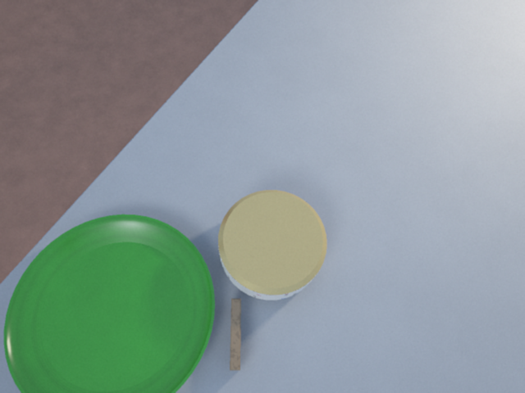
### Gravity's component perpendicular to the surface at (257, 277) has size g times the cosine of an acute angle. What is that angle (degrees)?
0

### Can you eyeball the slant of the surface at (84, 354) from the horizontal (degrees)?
0

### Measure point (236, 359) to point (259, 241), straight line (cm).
8.5

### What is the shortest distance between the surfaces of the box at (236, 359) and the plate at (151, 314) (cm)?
1.2

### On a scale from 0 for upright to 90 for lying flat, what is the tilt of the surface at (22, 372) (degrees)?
54

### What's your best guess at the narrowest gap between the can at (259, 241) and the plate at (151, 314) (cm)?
1.2

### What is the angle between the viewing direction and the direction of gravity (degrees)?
24

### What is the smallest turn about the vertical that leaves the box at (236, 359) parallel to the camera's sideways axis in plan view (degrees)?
89

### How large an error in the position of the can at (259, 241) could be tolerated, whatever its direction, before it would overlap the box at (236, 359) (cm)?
0.7

